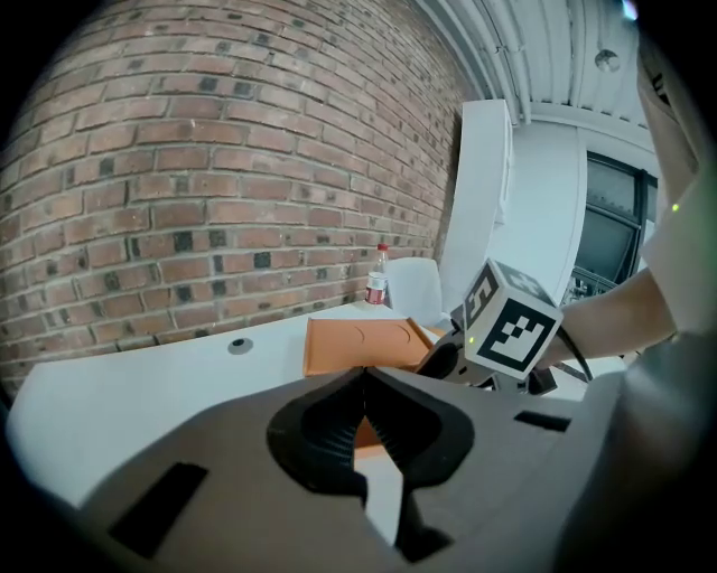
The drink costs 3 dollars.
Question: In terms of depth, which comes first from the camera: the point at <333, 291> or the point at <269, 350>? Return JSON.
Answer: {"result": "point at <269, 350>"}

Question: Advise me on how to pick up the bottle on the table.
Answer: Grip it gently around the middle and keep it upright so it doesn't tip or get squashed.

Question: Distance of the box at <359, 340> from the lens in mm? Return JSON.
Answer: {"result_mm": 320}

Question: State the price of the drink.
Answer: 3 dollars

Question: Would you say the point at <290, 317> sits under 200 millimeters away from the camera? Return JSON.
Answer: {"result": false}

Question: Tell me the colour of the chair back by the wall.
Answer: The chair back is white.

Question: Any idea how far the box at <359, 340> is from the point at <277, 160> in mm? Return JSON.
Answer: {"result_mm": 448}

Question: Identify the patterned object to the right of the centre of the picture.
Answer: It is a white cube with black square marker patterns on its faces.

